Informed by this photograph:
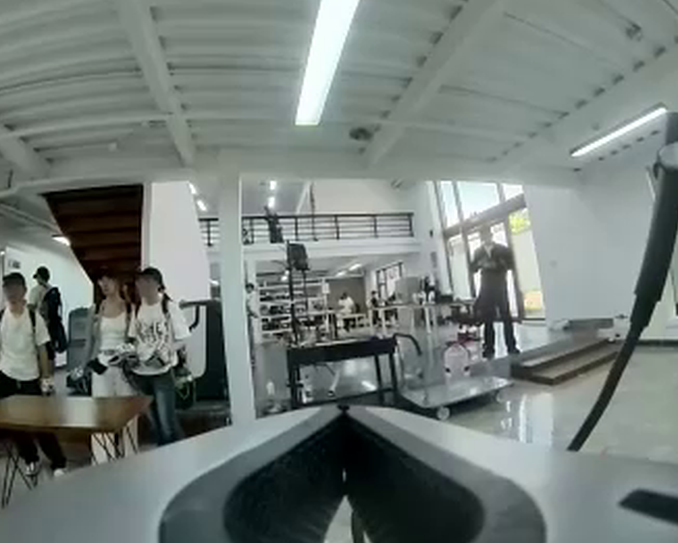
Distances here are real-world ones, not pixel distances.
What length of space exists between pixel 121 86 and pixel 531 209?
6.319m

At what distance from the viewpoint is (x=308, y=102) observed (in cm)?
193.6

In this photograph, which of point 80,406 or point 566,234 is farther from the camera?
point 566,234

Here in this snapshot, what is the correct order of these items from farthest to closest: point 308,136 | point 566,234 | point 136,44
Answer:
point 566,234, point 308,136, point 136,44

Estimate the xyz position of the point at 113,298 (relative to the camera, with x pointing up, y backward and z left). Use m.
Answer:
(-0.236, -2.194, 1.789)

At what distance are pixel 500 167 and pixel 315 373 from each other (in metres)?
3.615

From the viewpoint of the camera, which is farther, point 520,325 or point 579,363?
point 520,325

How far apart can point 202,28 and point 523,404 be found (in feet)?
13.430

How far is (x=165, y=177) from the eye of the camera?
2986mm

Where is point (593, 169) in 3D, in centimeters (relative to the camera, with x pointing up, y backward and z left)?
(157.3, -404.4, -407.1)

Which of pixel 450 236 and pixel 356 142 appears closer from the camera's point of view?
pixel 356 142

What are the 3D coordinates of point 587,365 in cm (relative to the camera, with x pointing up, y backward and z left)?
(-120.1, -324.1, -305.9)

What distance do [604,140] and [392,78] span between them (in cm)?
244.4

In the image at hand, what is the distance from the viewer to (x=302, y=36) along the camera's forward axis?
1701 mm

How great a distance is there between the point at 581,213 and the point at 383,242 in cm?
339.4

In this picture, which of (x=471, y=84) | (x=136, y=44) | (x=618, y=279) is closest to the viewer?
(x=136, y=44)

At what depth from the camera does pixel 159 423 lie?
6.539ft

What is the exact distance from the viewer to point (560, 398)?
8.846 feet

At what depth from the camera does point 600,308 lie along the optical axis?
4269 mm

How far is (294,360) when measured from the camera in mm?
2660

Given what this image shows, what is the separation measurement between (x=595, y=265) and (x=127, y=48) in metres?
6.346

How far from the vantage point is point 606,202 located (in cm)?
395.6

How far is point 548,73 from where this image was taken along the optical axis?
2.063 meters
